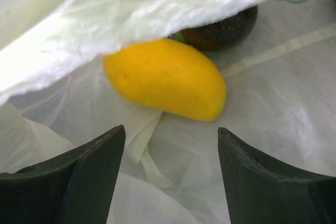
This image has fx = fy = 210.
Input: Compute the depth of the plastic bag @ (285, 116) in camera coordinates. Tell me briefly.
Output: The camera is separated from the plastic bag @ (285, 116) by 0.179 metres.
Input: Is my end effector aligned on the dark fruit @ (218, 30) inside 0.03 metres?
Output: no
Input: Could you estimate how far the glossy yellow oblong fruit @ (165, 79) is from the fingertips of the gripper? Tell me briefly.
Output: Measured from the fingertips, the glossy yellow oblong fruit @ (165, 79) is 0.042 metres away.
Input: Tell me whether the jaws would still fall short of the dark fruit @ (218, 30) once pushed 0.05 metres along their axis.
Output: yes
Input: gripper has to go right for the plastic bag @ (285, 116)?
Output: yes
